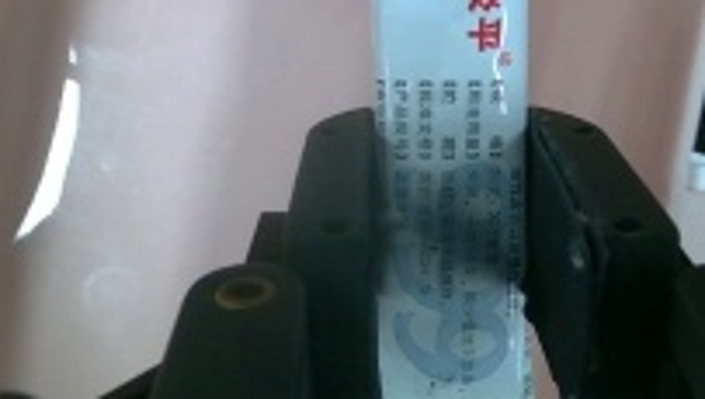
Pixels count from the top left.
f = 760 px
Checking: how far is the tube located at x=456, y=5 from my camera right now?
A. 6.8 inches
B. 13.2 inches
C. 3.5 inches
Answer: C.
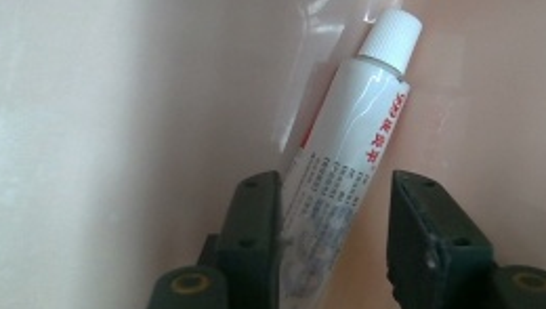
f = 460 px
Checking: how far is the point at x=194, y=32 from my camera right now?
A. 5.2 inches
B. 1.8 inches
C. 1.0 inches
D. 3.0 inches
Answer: A.
